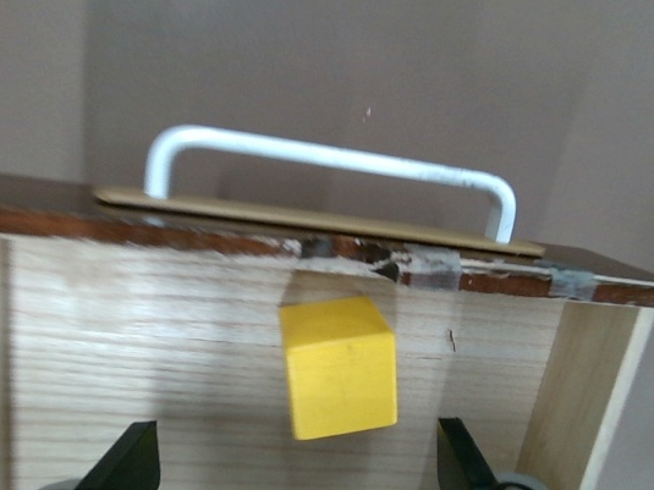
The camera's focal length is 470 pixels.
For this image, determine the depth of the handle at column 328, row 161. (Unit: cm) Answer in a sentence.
The camera is separated from the handle at column 328, row 161 by 19.7cm.
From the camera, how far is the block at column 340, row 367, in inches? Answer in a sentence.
The block at column 340, row 367 sits 7.8in from the camera.
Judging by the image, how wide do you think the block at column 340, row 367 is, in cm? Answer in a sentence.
The true width of the block at column 340, row 367 is 4.6cm.
